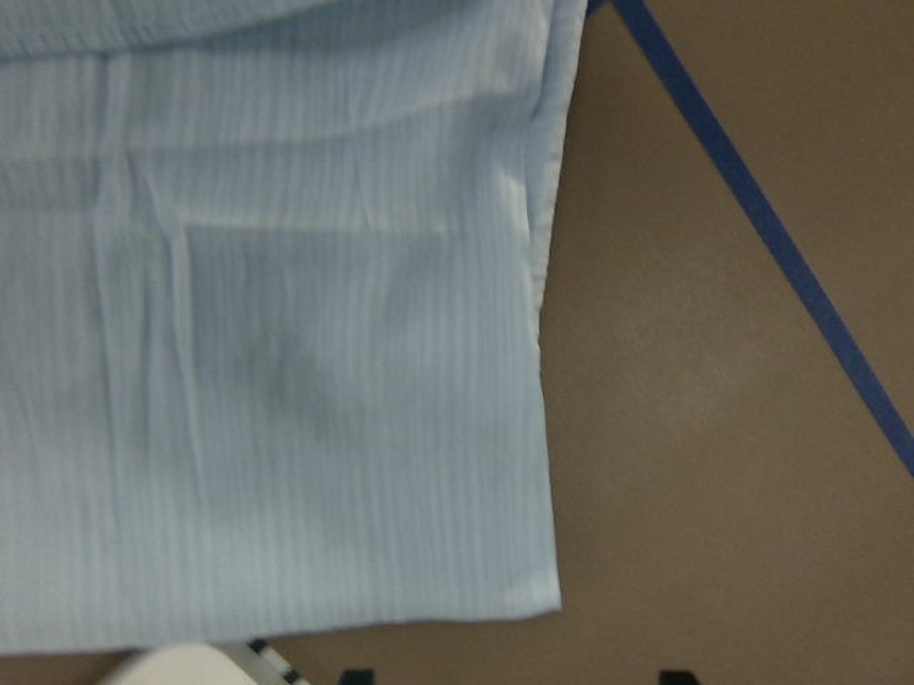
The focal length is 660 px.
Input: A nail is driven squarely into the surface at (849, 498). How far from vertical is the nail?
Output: Roughly 0°
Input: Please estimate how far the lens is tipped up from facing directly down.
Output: Roughly 12°
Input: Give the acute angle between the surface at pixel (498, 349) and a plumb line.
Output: Roughly 88°
